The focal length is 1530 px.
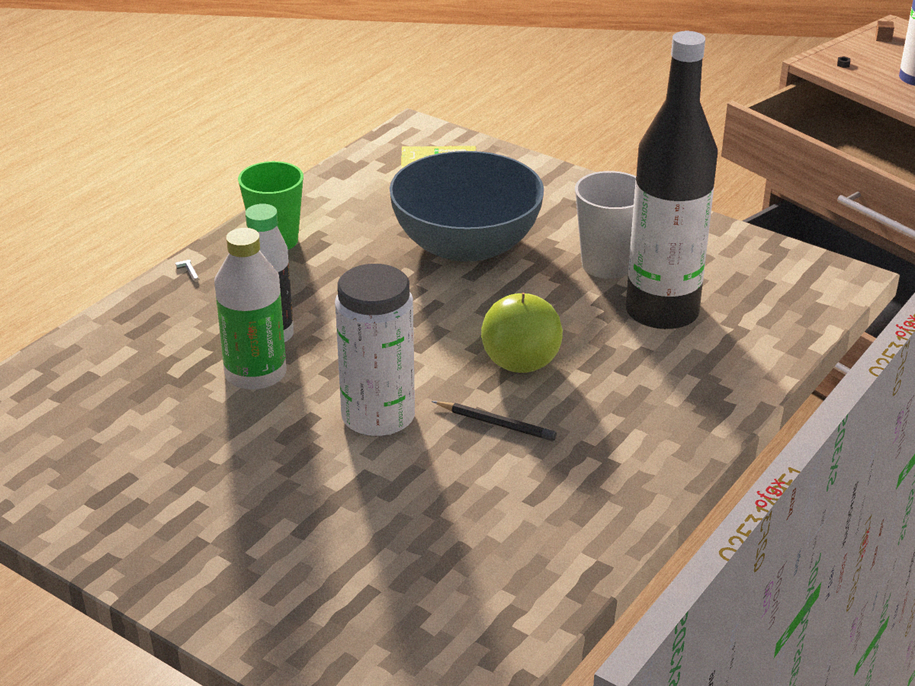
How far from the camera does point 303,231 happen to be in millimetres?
1701

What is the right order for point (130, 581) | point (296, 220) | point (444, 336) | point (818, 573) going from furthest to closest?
point (296, 220) > point (444, 336) > point (130, 581) > point (818, 573)

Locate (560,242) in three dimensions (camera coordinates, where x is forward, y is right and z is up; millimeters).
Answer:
(1684, 114, 111)

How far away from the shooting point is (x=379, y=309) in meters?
1.325

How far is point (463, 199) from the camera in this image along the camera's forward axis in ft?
5.641

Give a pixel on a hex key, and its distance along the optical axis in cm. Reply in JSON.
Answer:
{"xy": [189, 268], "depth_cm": 162.9}

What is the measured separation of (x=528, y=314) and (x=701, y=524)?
102.7cm

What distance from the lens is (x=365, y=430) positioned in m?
1.402

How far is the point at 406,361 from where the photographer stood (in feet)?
4.504

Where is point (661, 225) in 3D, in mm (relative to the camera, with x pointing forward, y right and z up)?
(1482, 197, 114)

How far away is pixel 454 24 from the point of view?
12.714 feet

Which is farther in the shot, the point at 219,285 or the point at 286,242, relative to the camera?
the point at 286,242

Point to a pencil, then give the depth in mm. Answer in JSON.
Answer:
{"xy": [499, 420], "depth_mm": 1419}

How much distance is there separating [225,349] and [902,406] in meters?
0.623

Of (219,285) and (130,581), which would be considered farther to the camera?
(219,285)

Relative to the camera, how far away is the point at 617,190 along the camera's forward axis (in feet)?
5.350

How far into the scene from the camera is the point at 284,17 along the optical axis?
3903 mm

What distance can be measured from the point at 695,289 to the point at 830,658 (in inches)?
15.58

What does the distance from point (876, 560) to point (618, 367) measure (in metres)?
0.308
